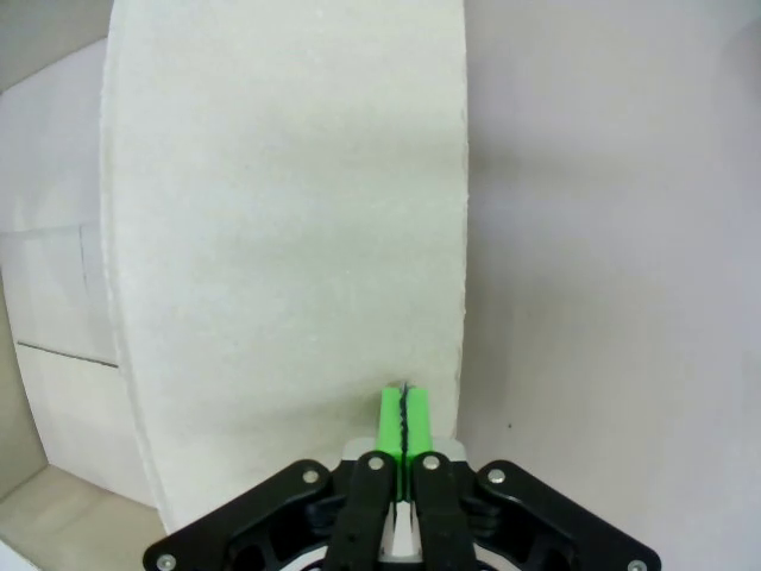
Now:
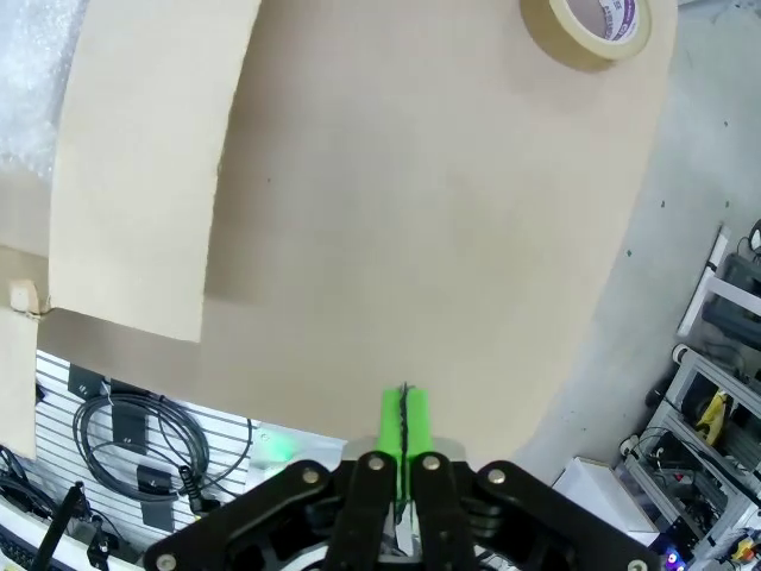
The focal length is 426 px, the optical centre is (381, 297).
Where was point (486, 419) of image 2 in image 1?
out of view
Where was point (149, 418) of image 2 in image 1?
out of view
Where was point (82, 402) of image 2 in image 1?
out of view
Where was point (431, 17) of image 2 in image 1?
[700, 121]
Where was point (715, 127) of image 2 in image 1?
out of view
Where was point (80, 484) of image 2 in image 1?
out of view
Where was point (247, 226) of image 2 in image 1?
hidden
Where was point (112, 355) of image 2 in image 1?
out of view
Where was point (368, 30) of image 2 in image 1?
[625, 160]
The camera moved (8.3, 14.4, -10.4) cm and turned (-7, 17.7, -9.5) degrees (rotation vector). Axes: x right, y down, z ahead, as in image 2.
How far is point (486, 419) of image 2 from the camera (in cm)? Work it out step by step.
Same point in image 1: out of view, so can't triangulate
Estimated depth ≈ 43.2 cm
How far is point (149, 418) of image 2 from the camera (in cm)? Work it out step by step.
Same point in image 1: out of view, so can't triangulate
Estimated depth ≈ 55.4 cm
